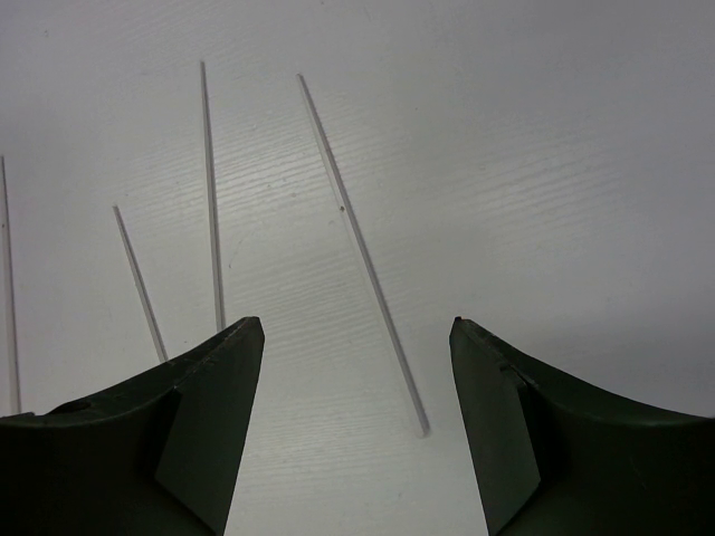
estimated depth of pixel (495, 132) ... 24.3 cm
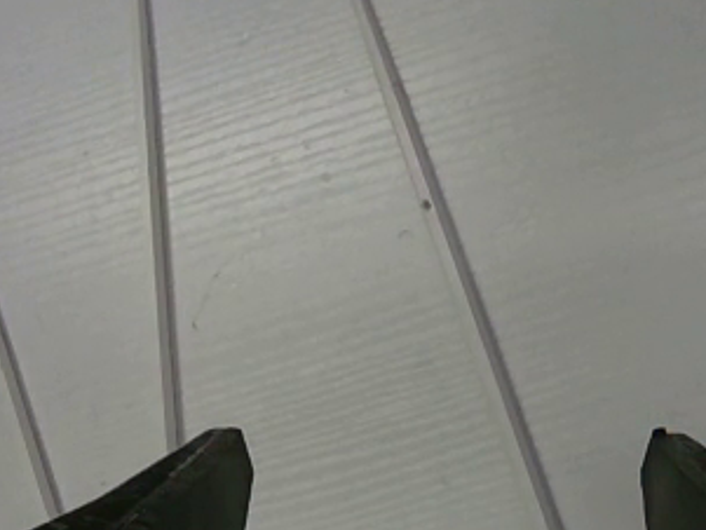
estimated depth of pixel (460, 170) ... 26.7 cm
